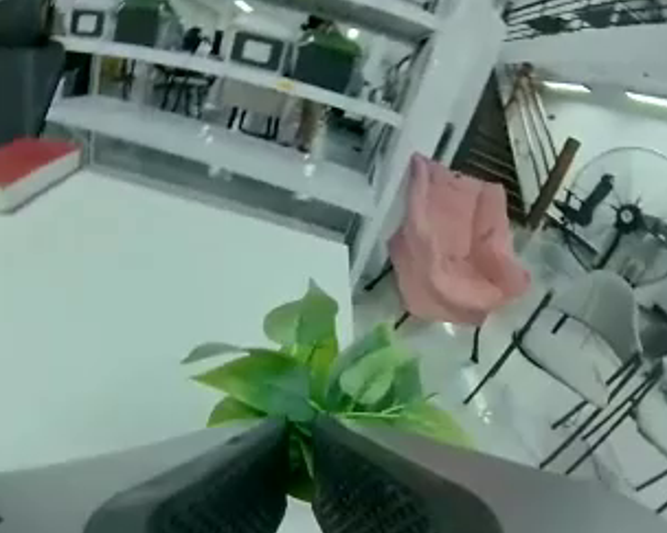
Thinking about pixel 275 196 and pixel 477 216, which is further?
pixel 275 196

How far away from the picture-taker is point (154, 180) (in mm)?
2187

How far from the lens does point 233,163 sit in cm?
150.8

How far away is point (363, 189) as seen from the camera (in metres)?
1.805

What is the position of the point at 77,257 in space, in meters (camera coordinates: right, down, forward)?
(-0.371, -0.010, 0.400)

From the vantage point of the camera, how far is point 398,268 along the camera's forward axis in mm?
1802

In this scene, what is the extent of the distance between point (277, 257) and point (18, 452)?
1.551ft

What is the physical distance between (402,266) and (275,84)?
1098 millimetres

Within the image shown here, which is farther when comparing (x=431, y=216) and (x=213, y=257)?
(x=431, y=216)

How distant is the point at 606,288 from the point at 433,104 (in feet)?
4.168

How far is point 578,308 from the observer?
4.604 feet

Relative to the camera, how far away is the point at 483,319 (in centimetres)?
164.3

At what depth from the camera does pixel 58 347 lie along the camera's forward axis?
0.281 meters

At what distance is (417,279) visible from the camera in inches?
62.86

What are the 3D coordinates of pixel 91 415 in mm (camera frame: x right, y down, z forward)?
(-219, 141, 244)

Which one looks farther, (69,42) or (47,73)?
(69,42)

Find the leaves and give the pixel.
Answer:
[310,369]

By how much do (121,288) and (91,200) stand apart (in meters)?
0.279
